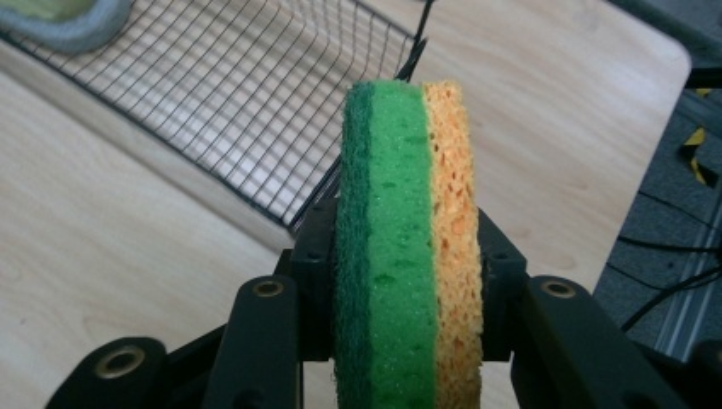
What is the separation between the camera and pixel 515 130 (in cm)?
30.5

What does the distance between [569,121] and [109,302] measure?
0.377m

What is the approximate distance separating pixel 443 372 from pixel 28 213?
31.7 centimetres

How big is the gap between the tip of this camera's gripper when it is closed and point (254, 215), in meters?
0.181

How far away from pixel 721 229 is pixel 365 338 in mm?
1439

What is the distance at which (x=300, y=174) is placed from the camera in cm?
28.0

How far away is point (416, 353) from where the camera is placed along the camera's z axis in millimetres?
62

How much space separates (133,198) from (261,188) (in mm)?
92

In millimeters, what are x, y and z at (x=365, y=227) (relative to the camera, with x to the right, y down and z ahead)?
(1, 4, 68)

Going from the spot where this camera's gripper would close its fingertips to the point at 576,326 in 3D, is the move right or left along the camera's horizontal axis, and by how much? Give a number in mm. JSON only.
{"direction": "right", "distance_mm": 26}

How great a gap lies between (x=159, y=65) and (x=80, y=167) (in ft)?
0.319

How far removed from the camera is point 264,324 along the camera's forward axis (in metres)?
0.061

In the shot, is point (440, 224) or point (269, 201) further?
point (269, 201)

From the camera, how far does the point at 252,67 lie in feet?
0.974

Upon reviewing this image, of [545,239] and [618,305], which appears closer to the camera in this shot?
[545,239]

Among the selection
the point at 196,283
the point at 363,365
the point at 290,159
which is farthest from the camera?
the point at 290,159

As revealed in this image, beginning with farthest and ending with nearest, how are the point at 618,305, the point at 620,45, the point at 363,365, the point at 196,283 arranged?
the point at 618,305 > the point at 620,45 > the point at 196,283 > the point at 363,365

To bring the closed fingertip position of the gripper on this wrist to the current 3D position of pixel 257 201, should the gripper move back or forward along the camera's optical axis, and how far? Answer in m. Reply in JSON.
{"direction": "forward", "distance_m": 0.160}

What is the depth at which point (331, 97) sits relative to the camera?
296mm

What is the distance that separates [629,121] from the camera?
1.037 ft

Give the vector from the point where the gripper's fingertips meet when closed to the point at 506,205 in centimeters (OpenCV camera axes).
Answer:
(10.5, -0.6, 17.7)

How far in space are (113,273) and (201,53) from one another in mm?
179

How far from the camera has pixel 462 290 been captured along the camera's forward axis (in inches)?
2.57

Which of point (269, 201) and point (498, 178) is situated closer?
point (269, 201)

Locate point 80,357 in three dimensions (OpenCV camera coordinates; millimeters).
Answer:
(-183, 100, 240)

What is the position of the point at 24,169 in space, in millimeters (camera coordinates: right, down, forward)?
(-242, -25, 266)

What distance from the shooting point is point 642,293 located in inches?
39.43
